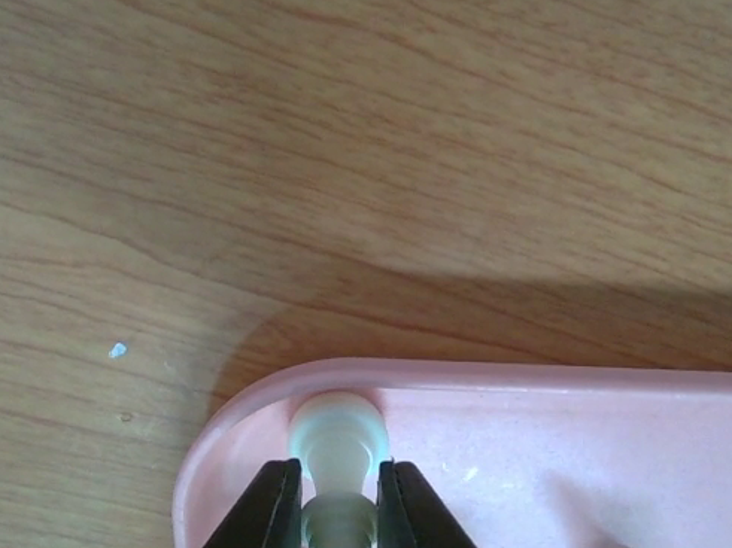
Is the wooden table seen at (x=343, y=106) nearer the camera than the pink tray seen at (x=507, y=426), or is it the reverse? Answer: When the wooden table seen at (x=343, y=106) and the pink tray seen at (x=507, y=426) are compared by distance to the camera, the closer is the wooden table.
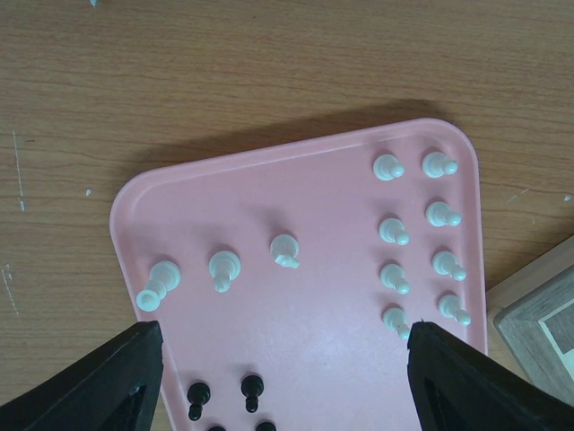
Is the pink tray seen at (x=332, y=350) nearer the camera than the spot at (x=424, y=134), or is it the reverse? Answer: When the pink tray seen at (x=332, y=350) and the spot at (x=424, y=134) are compared by distance to the camera, the closer is the spot at (x=424, y=134).
